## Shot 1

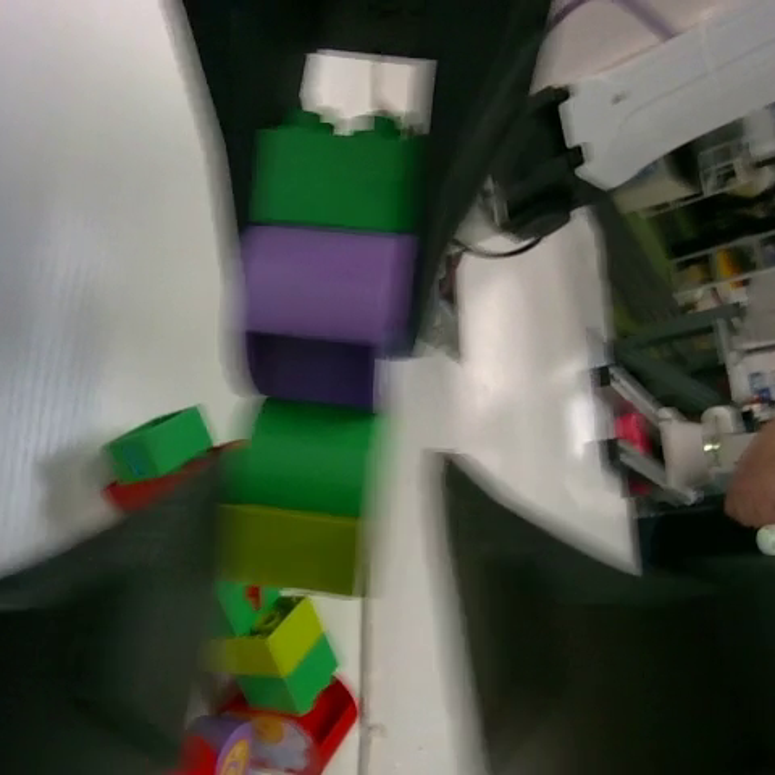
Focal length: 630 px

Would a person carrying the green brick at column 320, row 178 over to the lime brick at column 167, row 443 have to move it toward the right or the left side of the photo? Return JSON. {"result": "left"}
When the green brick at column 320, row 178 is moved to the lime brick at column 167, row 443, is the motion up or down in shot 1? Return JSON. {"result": "down"}
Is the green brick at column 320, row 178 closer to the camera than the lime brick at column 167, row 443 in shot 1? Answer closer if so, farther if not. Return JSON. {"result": "closer"}
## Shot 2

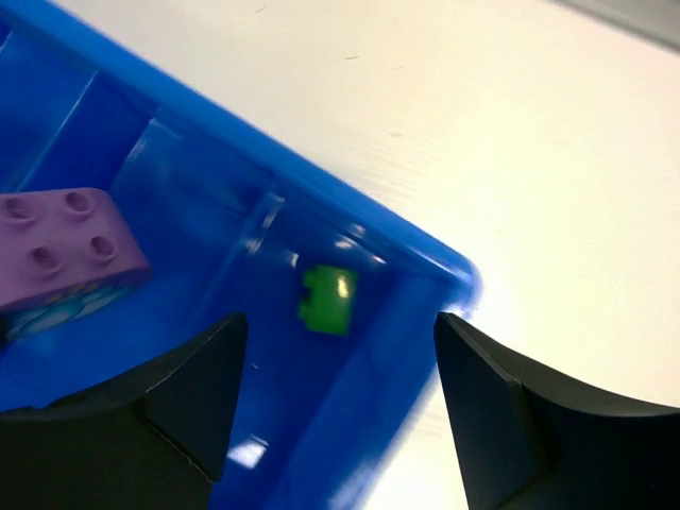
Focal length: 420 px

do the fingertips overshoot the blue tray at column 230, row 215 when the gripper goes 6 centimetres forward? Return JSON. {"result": false}
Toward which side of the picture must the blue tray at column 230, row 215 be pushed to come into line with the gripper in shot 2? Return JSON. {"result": "right"}
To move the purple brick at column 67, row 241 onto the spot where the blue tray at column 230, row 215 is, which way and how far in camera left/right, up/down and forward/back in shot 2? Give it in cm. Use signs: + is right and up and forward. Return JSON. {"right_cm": 1.6, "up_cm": 1.9, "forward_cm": 10.9}
